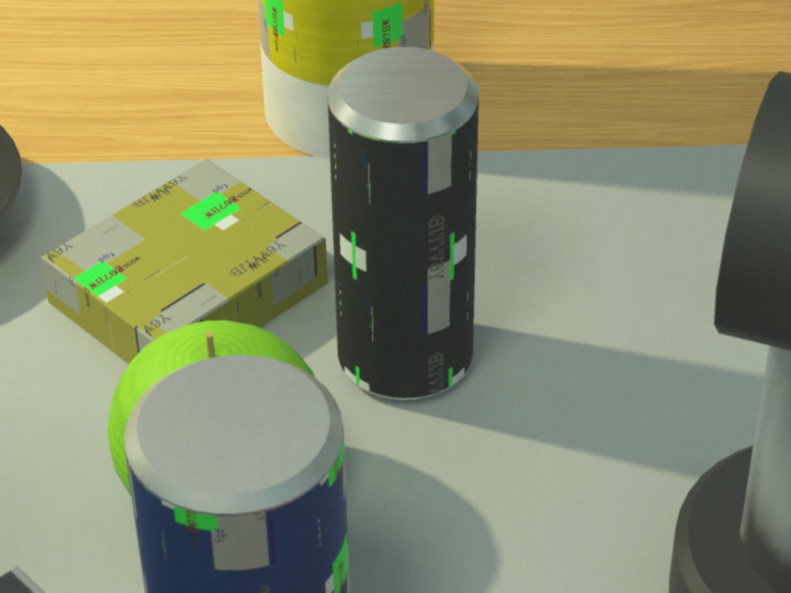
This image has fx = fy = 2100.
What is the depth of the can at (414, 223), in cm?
76.4
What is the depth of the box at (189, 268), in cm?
83.8
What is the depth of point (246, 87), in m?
0.957
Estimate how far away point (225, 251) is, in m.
0.833
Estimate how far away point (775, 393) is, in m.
0.647
